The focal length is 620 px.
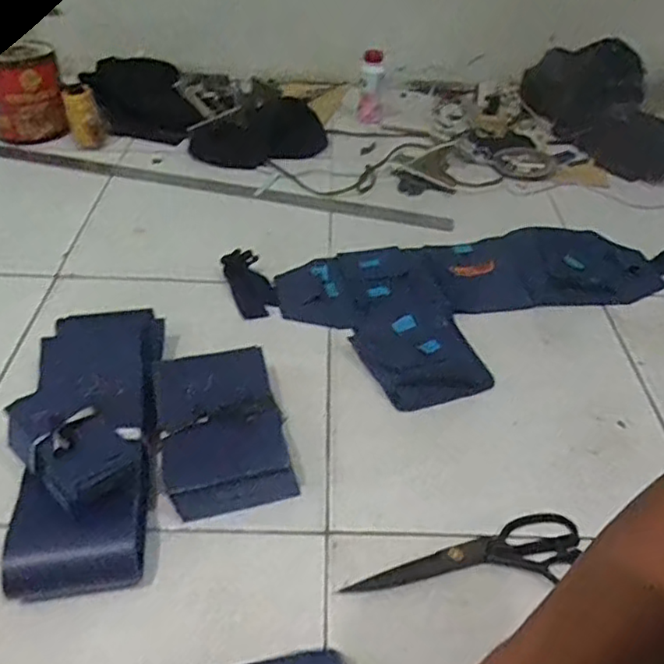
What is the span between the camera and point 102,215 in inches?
38.67

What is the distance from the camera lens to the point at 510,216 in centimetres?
109.6

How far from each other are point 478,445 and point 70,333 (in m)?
0.50

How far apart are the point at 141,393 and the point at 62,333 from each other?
0.468ft

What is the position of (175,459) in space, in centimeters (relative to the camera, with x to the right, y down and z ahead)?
(-15.9, 12.9, 62.8)

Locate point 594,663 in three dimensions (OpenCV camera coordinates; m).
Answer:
(0.128, 0.162, 0.302)

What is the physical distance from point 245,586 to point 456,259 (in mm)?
586

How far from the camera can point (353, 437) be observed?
700 mm

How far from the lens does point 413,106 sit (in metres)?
1.39

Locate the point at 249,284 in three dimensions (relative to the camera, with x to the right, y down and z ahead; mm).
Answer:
(-116, -66, 865)

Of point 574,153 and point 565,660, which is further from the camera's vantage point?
point 574,153

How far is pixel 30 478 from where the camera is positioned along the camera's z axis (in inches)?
22.96

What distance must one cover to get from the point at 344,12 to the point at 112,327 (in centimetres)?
109.8

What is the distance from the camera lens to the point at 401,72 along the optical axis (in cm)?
148.0

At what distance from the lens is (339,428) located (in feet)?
2.33

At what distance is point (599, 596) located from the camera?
12.20 inches

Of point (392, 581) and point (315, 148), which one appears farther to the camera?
point (315, 148)

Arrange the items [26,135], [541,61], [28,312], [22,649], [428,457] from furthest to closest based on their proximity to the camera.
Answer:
[541,61] → [26,135] → [28,312] → [428,457] → [22,649]

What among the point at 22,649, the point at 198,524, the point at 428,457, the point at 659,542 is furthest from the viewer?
the point at 428,457

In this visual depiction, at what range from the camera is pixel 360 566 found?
0.59m

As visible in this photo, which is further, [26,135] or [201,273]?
[26,135]

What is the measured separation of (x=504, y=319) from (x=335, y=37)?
3.410 ft

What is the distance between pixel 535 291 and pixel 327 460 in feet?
1.44
